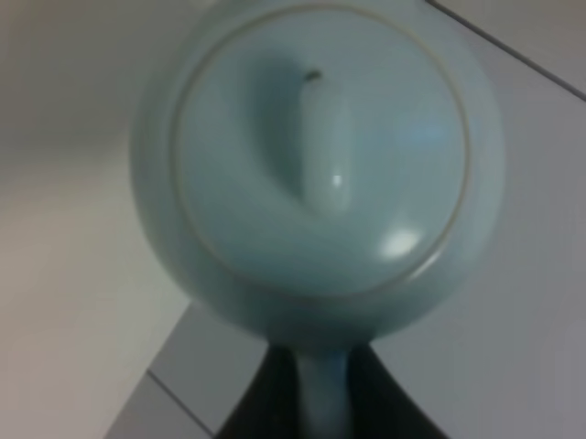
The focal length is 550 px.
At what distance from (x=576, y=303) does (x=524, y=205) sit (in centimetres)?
7.4

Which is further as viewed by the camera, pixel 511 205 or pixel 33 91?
pixel 511 205

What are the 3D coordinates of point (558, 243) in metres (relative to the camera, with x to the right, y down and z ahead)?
(0.183, 0.014, 0.383)

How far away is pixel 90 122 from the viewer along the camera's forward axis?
0.660ft

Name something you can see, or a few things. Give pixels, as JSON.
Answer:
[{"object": "blue porcelain teapot", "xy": [315, 175]}, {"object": "lid", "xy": [321, 150]}]

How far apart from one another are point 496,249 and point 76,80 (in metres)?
0.308

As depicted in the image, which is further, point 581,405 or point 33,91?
point 581,405

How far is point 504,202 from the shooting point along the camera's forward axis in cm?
39.3

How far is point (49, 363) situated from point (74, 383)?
0.116 feet

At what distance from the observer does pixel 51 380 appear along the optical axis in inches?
11.25

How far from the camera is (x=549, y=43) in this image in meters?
0.385

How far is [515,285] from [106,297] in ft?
0.899

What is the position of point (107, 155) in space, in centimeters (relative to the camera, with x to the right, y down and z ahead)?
(-7.2, -2.6, 21.7)

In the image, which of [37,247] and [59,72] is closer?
[59,72]

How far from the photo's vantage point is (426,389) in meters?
0.407

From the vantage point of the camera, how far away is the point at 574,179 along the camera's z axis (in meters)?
0.380

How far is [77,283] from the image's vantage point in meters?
0.253

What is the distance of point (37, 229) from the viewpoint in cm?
21.4
